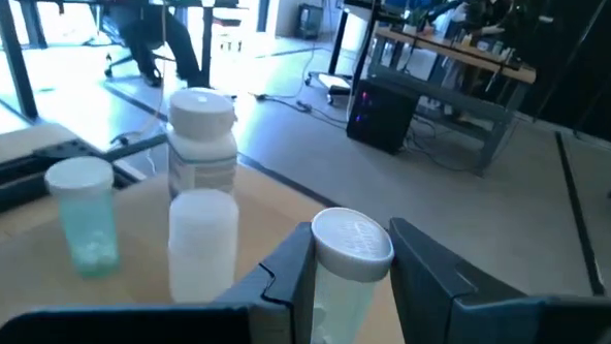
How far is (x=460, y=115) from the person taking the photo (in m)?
3.033

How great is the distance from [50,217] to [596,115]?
5.384m

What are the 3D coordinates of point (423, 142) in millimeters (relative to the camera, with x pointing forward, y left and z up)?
(3052, -1098, 277)

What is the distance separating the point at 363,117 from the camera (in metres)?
2.722

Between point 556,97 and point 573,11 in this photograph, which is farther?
point 556,97

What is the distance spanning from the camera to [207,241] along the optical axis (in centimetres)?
15.9

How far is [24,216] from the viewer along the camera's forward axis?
0.407 meters

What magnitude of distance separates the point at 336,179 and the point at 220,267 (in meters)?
2.067

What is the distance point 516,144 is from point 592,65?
1.507 m

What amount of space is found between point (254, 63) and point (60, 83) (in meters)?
1.967

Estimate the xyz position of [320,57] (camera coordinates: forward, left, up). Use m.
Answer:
(4.884, -0.224, 1.670)

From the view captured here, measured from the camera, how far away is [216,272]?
0.558 ft

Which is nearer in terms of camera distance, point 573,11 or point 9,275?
point 9,275

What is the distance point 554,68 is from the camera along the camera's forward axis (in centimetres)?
398.2

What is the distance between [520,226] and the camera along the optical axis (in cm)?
214.0

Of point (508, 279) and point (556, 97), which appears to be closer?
point (508, 279)

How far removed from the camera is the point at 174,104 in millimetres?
204

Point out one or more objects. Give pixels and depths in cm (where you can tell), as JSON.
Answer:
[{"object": "pale green bottle", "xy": [83, 218], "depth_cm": 17.3}, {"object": "wider white jar", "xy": [202, 136], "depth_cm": 20.9}, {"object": "clear white-capped bottle", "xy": [340, 275]}, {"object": "white bottle", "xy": [202, 244], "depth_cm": 15.9}]
